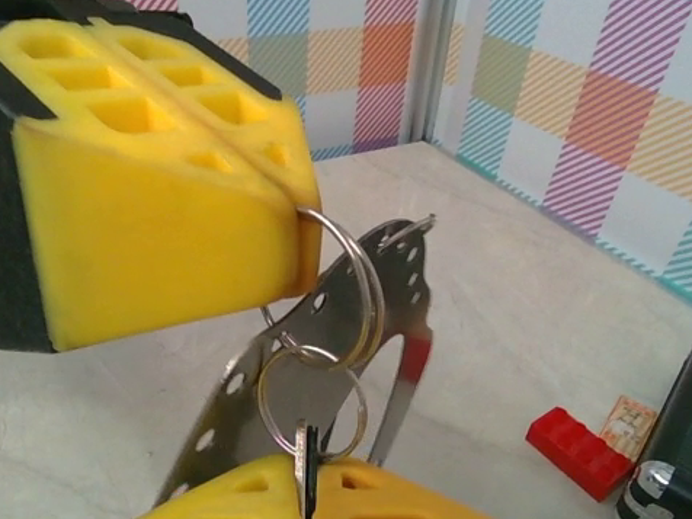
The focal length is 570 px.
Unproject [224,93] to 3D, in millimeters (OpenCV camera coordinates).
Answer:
(-21, -29, 99)

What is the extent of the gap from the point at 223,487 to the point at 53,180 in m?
0.047

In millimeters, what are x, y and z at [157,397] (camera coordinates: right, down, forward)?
(-149, 109, 437)

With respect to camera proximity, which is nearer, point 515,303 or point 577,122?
point 515,303

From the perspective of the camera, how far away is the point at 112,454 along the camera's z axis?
0.391m

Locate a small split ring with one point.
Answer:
[308,403]

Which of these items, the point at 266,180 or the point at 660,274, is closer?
the point at 266,180

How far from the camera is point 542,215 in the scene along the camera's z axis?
72.4 cm

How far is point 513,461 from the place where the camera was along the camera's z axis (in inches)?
16.55

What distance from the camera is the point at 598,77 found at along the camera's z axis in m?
0.672

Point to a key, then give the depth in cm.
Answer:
[304,454], 8.6 cm

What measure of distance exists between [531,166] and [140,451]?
0.607 meters

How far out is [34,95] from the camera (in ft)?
0.248

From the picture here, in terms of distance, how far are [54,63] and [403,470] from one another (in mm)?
376

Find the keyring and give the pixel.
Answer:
(375,297)

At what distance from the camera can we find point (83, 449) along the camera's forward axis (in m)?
0.390

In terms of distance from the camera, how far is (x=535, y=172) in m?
0.775

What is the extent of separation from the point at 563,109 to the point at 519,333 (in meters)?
0.325

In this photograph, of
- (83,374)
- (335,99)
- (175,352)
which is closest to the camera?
(83,374)

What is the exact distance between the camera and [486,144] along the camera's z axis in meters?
0.841
